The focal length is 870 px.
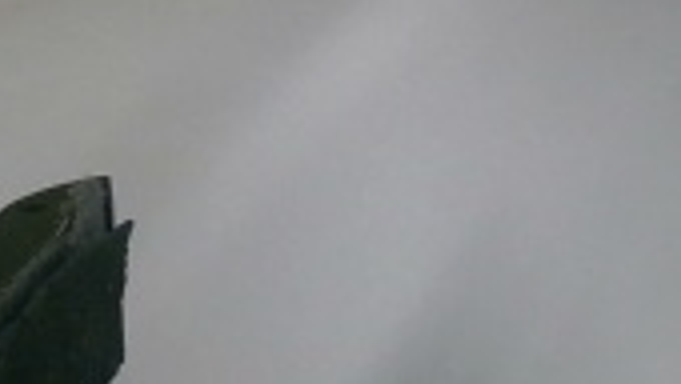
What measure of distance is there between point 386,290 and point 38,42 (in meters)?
0.121

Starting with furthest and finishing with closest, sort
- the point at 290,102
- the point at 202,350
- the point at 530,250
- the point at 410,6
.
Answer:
1. the point at 410,6
2. the point at 290,102
3. the point at 530,250
4. the point at 202,350

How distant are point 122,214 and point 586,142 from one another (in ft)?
0.411

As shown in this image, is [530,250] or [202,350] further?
[530,250]

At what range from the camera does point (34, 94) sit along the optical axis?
23.4 centimetres

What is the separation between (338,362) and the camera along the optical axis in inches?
7.80

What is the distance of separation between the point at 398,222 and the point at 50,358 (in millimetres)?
147

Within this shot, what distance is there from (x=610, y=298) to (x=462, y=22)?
0.096 meters

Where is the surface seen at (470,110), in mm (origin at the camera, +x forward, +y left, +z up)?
(242, -36, 23)

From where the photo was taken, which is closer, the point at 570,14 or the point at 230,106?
the point at 230,106

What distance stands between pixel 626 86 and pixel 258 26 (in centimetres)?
10.9

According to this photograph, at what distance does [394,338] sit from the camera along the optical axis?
202 mm

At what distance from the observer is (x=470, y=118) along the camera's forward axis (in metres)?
0.241

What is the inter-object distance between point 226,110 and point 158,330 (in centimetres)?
6.6

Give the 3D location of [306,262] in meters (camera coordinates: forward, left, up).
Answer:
(0.212, 0.008, -0.017)

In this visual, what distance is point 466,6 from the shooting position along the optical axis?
10.45 inches

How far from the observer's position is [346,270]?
0.211 m

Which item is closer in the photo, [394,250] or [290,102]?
[394,250]

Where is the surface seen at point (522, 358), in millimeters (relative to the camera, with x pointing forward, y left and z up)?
(202, -42, -38)

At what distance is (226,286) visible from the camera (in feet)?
0.678

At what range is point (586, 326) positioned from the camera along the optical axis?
0.681 feet

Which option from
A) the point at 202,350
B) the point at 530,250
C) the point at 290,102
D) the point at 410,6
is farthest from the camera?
the point at 410,6

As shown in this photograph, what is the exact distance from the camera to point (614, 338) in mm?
206
